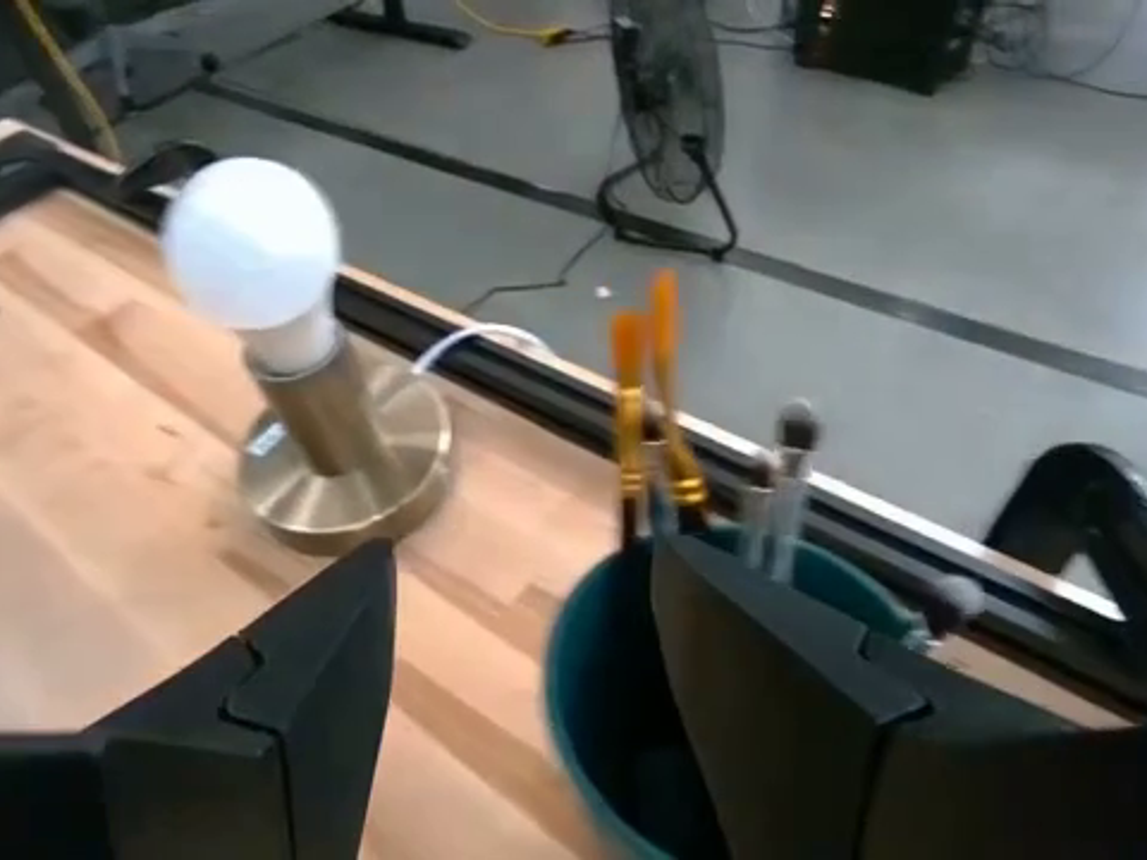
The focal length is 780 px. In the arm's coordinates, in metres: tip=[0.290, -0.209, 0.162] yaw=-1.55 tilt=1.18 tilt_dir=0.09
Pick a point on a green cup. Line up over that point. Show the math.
Green cup: at (589, 686)
Going straight down, the gripper lands at: (574, 762)
Gap right in the image ≈ 0.006 m
Gap up in the image ≈ 0.025 m
Image right, in the arm's axes = (cos(yaw), sin(yaw)) = (cos(-1.55), sin(-1.55)) = (0.021, -1.000)
Image up, in the arm's axes = (-sin(yaw), cos(yaw)) = (1.000, 0.021)
Move = gap right * image right + gap up * image up = 0.006 * (0.021, -1.000) + 0.025 * (1.000, 0.021) = (0.025, -0.005) m
Goal = tip + move = (0.290, -0.209) + (0.025, -0.005) = (0.315, -0.214) m
Length of the move = sqrt(0.025^2 + (-0.005)^2) = 0.025 m
Lined up already (within 0.02 m)? 0.025 >= 0.02, so no
